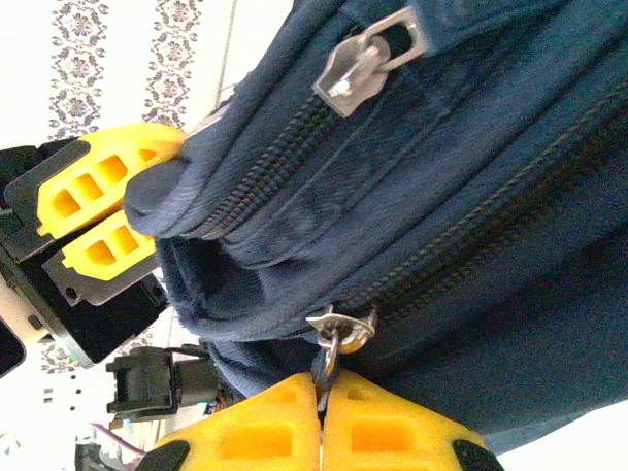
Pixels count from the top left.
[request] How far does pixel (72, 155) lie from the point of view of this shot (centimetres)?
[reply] Depth: 14.6 centimetres.
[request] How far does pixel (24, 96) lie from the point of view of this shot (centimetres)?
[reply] That's 59.7 centimetres.
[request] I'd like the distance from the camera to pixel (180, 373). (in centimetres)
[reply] Approximately 53.3 centimetres.
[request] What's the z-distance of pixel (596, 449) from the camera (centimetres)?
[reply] Looks like 17.9 centimetres.
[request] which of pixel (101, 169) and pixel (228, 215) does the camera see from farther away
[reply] That's pixel (101, 169).
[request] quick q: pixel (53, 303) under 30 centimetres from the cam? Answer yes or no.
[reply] yes
